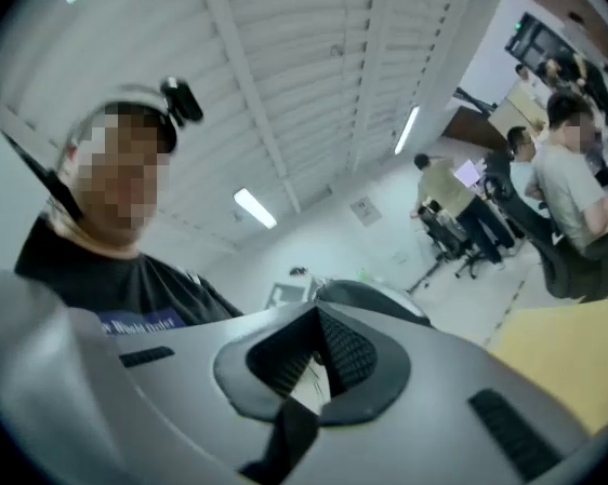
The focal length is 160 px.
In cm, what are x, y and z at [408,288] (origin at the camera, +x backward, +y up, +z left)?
(-284.5, -97.5, -205.2)

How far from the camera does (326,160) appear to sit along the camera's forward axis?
2856 mm

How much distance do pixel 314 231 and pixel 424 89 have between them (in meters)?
3.906

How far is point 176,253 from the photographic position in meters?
2.724

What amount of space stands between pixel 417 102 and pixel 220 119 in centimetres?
376.3

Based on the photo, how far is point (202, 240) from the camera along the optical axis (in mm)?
2649

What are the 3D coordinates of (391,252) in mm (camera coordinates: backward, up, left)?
(-3120, -233, -1806)

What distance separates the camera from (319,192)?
3795mm

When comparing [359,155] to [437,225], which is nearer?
[437,225]

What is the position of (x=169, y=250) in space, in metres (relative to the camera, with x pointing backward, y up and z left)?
(-2.534, -0.194, 2.448)

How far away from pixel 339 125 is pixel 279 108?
3.709 ft

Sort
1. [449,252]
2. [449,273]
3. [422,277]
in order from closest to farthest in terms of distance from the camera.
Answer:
[449,252], [449,273], [422,277]

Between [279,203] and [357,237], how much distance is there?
1827mm

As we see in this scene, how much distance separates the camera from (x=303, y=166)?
2714 millimetres

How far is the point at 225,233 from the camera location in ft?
10.796

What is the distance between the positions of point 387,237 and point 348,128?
2.307 meters

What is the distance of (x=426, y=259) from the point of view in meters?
2.945

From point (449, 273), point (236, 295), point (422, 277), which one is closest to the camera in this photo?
point (449, 273)

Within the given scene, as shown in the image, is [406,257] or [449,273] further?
[406,257]

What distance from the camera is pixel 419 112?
95.12 inches

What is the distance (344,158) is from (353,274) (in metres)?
2.447

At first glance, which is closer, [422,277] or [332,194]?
[422,277]

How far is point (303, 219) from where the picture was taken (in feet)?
12.043
